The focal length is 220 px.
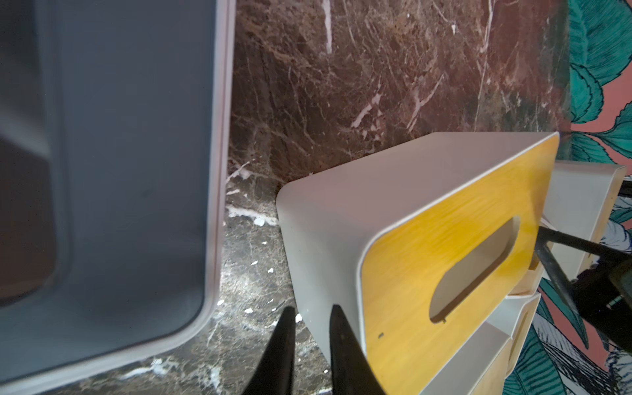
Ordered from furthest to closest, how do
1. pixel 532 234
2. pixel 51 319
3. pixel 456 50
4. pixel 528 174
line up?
pixel 456 50, pixel 532 234, pixel 528 174, pixel 51 319

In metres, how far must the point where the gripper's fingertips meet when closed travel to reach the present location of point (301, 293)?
0.073

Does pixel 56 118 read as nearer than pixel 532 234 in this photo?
Yes

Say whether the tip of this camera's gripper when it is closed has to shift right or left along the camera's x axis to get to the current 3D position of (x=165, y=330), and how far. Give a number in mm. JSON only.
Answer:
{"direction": "left", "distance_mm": 93}

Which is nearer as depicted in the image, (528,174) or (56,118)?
(56,118)

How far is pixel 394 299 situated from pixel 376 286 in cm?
1.6

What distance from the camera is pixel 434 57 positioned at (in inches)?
8.52

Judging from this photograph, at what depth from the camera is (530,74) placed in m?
0.333

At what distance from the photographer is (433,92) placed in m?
0.227

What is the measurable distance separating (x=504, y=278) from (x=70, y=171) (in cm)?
28.6

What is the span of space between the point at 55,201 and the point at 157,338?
9.5cm

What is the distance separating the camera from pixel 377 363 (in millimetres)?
103

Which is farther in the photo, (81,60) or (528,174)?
(528,174)

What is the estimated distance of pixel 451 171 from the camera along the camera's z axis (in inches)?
4.98

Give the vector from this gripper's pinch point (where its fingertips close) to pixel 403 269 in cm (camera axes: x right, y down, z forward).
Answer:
(4.1, -1.8, 0.3)

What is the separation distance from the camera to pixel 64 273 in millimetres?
112

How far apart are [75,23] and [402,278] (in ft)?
0.582

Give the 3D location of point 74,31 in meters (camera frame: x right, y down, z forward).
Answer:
(-0.103, -0.065, 0.096)

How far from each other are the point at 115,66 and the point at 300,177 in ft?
0.381

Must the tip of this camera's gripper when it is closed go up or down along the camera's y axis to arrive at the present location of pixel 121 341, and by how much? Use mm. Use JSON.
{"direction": "down", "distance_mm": 34}

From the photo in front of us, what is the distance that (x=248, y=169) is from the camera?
0.486 feet

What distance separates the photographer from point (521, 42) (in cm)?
29.9

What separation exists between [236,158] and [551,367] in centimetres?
82.1

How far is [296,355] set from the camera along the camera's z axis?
0.210m

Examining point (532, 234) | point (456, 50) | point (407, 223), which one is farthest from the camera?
point (456, 50)

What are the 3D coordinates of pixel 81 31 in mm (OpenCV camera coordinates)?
(-101, -66, 97)

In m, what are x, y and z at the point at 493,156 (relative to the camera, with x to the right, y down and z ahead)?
(0.113, -0.020, 0.136)
